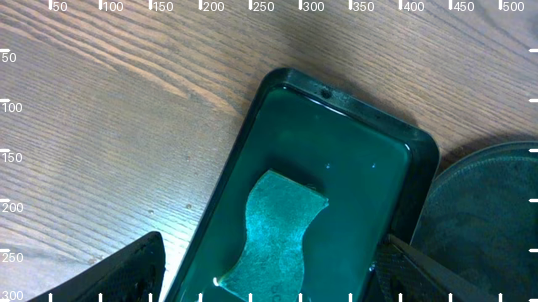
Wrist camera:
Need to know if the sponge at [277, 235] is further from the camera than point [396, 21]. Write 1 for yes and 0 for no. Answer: 0
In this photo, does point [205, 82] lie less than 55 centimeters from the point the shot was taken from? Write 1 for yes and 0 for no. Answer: 1
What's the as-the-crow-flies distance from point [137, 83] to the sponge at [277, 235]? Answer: Roughly 20 centimeters in a straight line.
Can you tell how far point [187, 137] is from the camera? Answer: I'd say 28 centimeters.
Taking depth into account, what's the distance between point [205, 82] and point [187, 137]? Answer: I'd say 6 centimeters.
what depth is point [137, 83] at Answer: It's 27 centimeters away.
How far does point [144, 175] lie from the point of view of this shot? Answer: That's 27 centimeters.
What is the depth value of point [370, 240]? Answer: It's 29 centimeters away.
